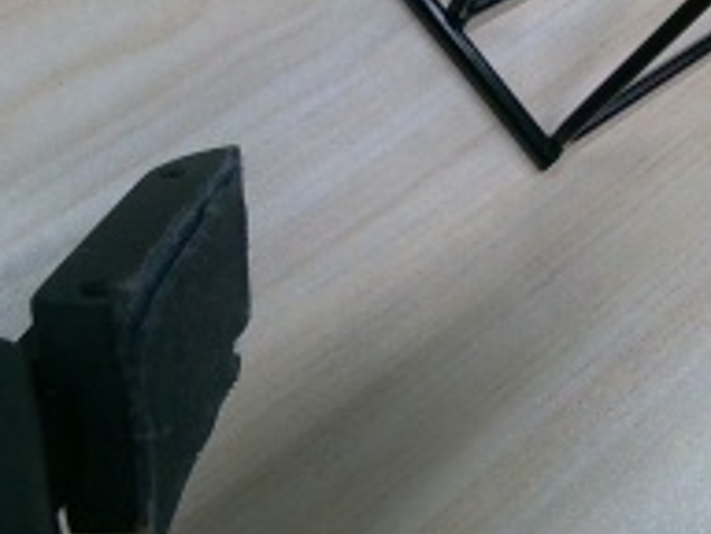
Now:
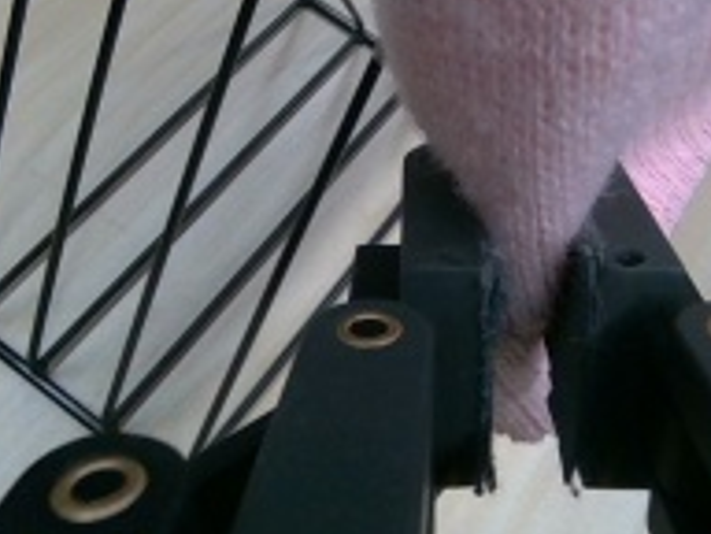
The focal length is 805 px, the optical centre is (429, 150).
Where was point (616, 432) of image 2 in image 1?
on the gripper
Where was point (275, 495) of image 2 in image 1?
on the gripper
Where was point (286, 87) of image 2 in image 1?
out of view
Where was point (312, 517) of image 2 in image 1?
on the gripper
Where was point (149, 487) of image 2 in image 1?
on the gripper
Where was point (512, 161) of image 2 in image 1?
moved
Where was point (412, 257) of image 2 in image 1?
on the gripper
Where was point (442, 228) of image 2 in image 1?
on the gripper
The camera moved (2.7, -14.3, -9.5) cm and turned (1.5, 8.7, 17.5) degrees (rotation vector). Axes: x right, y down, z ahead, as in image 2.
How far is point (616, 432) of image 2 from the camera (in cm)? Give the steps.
In image 1: it moves with the camera, so can't triangulate
Estimated depth ≈ 8.3 cm
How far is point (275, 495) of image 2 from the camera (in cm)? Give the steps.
In image 1: it moves with the camera, so can't triangulate
Estimated depth ≈ 5.4 cm
